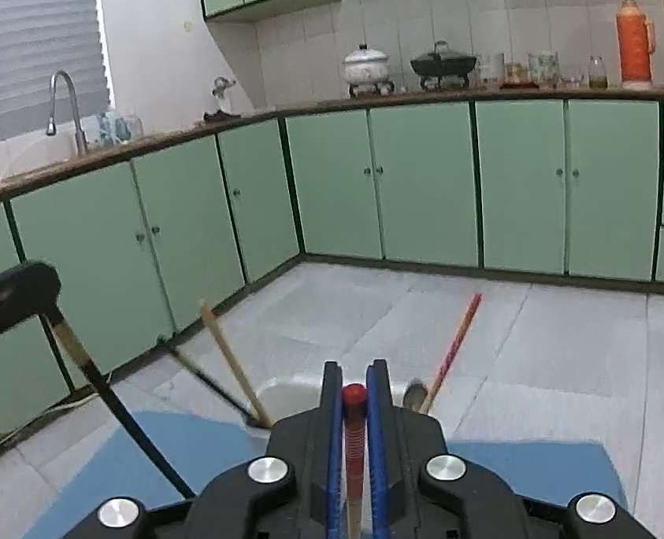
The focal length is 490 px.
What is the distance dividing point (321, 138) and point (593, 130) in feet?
3.86

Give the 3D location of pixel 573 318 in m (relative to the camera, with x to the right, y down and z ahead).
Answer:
(0.848, 0.179, 1.558)

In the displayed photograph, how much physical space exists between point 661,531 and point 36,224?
1.82 metres

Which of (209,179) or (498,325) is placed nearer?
(498,325)

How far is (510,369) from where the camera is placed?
137.2 centimetres

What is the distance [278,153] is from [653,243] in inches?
66.23

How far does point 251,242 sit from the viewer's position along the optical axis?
213.5 centimetres

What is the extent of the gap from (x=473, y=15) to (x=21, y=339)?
2.32 m

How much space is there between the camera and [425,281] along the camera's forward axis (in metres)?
2.05

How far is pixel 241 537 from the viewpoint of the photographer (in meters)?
0.06

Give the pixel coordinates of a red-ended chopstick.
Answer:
(354, 471)

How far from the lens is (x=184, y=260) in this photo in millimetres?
1808

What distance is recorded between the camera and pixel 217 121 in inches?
78.95

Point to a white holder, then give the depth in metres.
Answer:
(287,393), 0.417 metres

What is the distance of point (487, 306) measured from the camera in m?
1.76

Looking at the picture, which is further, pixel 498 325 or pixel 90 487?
pixel 498 325

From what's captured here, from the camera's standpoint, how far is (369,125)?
198.4 centimetres

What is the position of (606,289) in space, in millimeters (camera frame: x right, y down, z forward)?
(1080, 86, 1692)

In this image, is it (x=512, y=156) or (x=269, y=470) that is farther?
(x=512, y=156)
